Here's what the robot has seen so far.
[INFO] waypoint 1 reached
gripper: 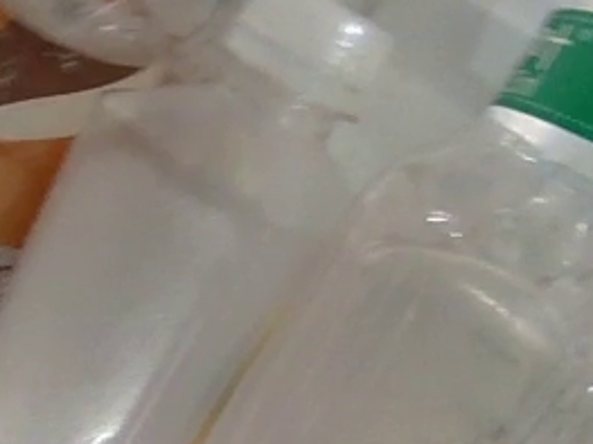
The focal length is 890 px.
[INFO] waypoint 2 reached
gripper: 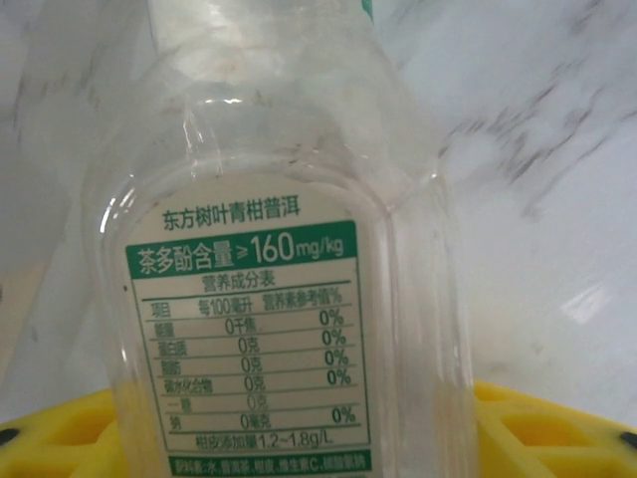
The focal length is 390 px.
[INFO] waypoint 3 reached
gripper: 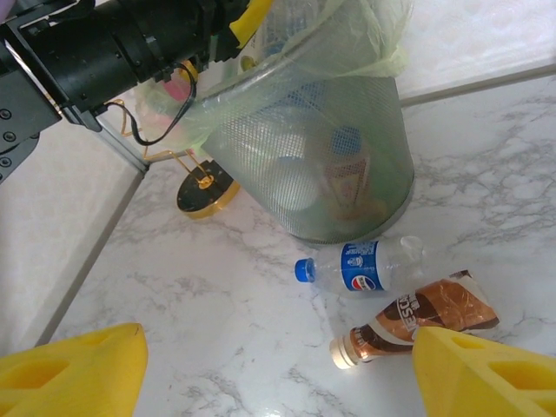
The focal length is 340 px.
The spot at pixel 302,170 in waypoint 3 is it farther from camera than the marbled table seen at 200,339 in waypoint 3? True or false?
false
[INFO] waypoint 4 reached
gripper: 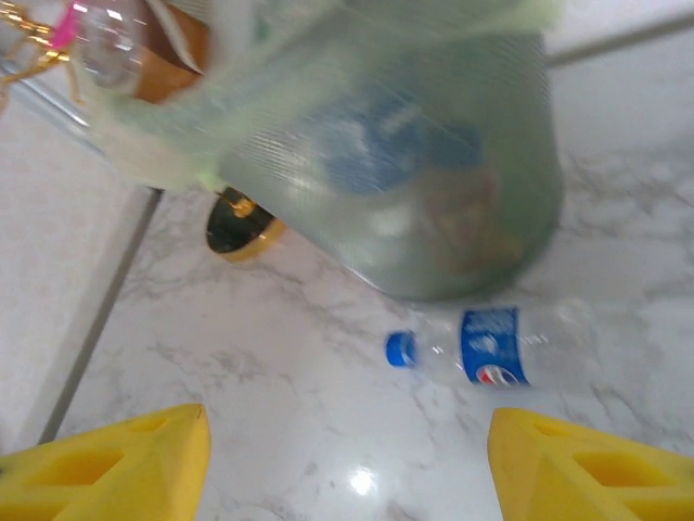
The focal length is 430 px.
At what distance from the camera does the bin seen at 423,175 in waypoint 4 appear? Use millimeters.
That's 231 mm.
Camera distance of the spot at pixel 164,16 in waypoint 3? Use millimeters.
Looks like 231 mm.
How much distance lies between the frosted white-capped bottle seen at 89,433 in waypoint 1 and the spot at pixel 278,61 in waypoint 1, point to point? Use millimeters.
My estimate is 86 mm.
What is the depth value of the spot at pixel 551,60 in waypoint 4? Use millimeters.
Around 458 mm.
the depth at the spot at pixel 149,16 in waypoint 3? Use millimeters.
The depth is 227 mm.
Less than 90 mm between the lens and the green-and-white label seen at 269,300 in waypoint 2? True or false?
true
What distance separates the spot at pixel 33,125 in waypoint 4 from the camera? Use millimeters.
I'd say 686 mm.
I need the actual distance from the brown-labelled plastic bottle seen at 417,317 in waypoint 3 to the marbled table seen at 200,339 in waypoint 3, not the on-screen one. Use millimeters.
Close to 315 mm.
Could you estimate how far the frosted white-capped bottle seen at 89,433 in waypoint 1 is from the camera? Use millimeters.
It's 183 mm away.
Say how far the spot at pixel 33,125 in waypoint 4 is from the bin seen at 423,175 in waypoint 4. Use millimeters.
Roughly 737 mm.
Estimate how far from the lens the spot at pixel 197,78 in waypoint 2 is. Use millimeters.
Approximately 105 mm.
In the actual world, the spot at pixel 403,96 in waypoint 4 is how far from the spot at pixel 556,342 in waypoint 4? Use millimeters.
approx 194 mm
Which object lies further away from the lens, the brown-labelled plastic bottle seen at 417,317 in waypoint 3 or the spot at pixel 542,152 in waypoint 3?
I'd go with the spot at pixel 542,152 in waypoint 3.
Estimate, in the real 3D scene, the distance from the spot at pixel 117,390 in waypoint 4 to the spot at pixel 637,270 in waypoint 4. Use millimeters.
Best guess: 630 mm.
